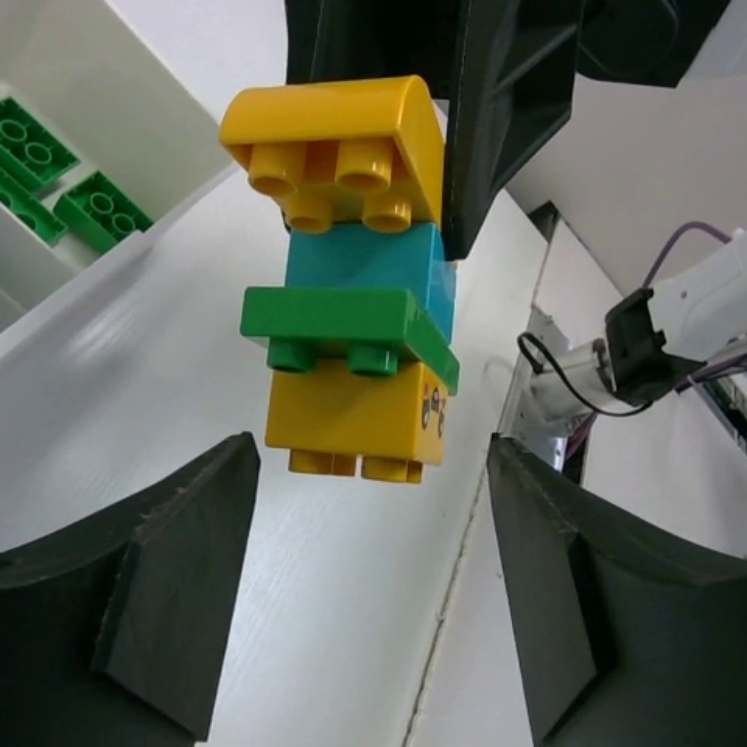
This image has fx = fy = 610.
Question: Once the photo is flipped top to bottom, which side of the frame holds the white low-walled plastic tray at <66, 58>, left or right?
Answer: Left

Question: In which direction, right or left, would the white low-walled plastic tray at <66, 58> travel across the frame if it were taken away from the middle?
Answer: Left

